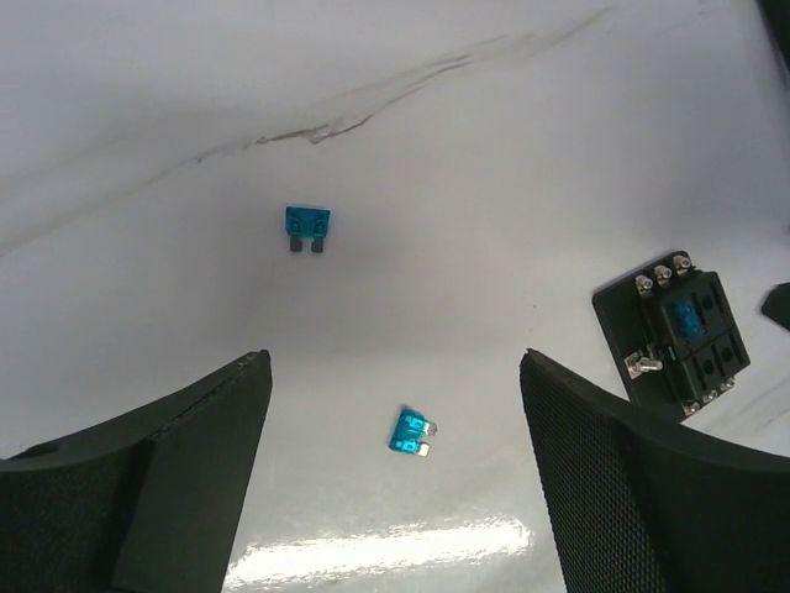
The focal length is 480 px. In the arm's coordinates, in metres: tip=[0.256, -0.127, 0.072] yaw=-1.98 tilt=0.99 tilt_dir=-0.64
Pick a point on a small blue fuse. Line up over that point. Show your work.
Small blue fuse: at (412, 426)
Going straight down, the gripper lands at: (331, 349)
Gap right in the image ≈ 0.037 m
Gap up in the image ≈ -0.035 m
Image right, in the arm's axes = (cos(yaw), sin(yaw)) = (cos(-1.98), sin(-1.98)) = (-0.398, -0.917)
Image up, in the arm's axes = (-sin(yaw), cos(yaw)) = (0.917, -0.398)
Move = gap right * image right + gap up * image up = 0.037 * (-0.398, -0.917) + (-0.035) * (0.917, -0.398) = (-0.047, -0.020) m
New position = tip + move = (0.256, -0.127) + (-0.047, -0.020) = (0.209, -0.147) m
Distance to move = sqrt((-0.047)^2 + (-0.020)^2) = 0.051 m
Already lined up (within 0.02 m)? 0.051 >= 0.02, so no
